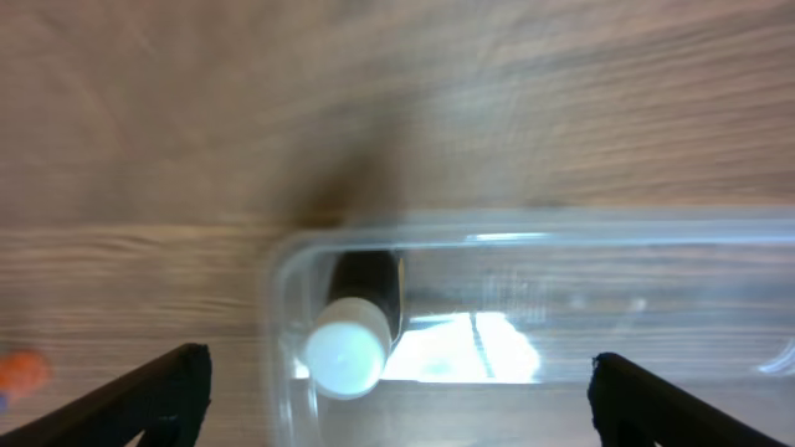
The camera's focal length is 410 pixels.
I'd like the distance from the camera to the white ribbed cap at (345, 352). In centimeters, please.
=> 13.6
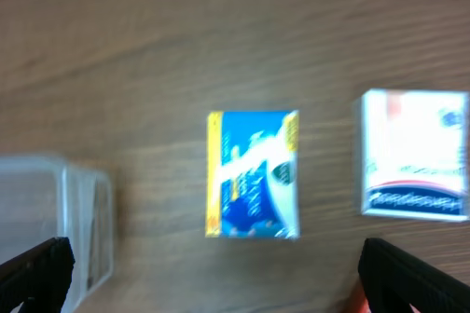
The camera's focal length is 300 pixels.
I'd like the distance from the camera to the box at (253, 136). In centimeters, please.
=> 27.8
